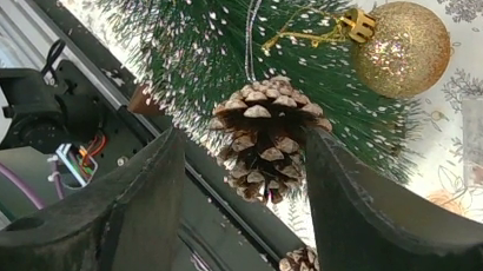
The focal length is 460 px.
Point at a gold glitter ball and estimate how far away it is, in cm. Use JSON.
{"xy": [402, 48], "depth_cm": 16.8}
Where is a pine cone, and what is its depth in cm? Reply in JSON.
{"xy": [266, 129], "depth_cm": 14.0}
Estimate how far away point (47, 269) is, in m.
0.051
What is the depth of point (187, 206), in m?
0.534
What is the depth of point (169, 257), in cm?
12.7
